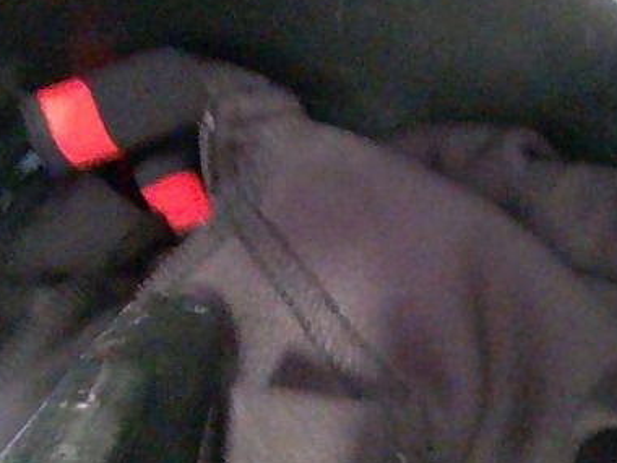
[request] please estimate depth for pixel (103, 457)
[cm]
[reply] 6.8 cm
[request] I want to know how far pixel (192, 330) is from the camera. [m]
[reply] 0.088 m
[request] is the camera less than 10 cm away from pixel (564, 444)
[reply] yes
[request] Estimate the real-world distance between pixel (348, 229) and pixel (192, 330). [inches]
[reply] 1.1 in
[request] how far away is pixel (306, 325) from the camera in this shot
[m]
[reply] 0.095 m
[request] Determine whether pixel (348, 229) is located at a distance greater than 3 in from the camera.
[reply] yes
